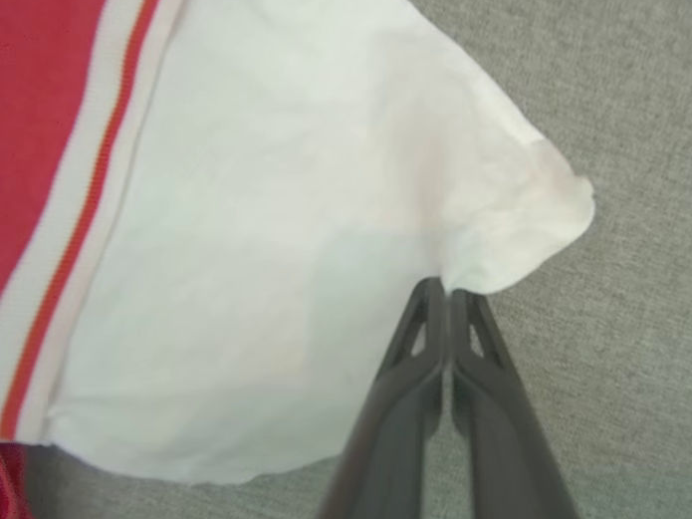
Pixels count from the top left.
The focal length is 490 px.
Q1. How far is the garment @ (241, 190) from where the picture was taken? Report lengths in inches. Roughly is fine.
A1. That's 5 in.

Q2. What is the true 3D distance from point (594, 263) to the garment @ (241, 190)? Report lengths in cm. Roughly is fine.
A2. Estimated: 9 cm.

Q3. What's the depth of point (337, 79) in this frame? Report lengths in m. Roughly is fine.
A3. The camera is 0.13 m from point (337, 79).

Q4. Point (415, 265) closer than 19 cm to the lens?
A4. yes

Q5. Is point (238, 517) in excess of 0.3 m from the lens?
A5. no

